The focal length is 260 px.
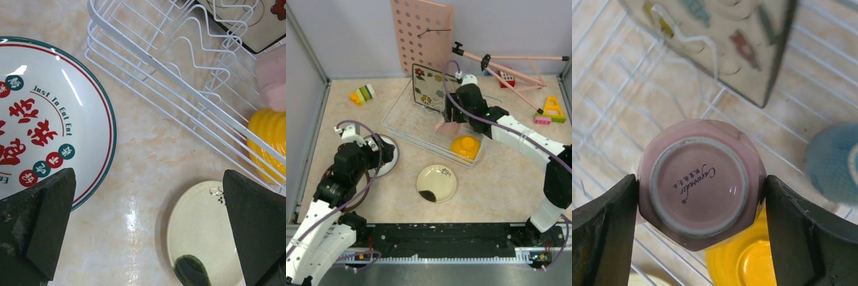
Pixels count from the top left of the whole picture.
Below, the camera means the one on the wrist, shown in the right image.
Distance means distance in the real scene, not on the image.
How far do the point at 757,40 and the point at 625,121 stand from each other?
0.225 meters

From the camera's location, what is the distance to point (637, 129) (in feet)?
1.122

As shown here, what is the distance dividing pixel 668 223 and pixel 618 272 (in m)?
0.030

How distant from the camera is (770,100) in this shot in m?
0.316

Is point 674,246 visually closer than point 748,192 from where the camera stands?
No

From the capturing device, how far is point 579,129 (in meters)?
0.357

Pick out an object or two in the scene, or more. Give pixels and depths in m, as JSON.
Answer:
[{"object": "pink cup", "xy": [700, 179], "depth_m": 0.123}, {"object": "yellow bowl", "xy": [739, 262], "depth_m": 0.234}]

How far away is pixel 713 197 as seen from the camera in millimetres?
123

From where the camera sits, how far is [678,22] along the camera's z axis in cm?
25.8

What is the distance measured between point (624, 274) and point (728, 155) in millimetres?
68

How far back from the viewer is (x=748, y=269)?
0.231 metres

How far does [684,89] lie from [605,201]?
0.253m

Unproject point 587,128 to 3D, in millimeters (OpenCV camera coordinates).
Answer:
(-178, -20, 355)

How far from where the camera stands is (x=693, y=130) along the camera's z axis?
128mm

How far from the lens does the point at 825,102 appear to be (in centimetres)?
30.5

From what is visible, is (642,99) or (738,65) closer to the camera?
(738,65)

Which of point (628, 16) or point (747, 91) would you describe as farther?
point (628, 16)

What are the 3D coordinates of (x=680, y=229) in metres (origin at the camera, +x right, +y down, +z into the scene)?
(-0.016, 0.040, 0.120)
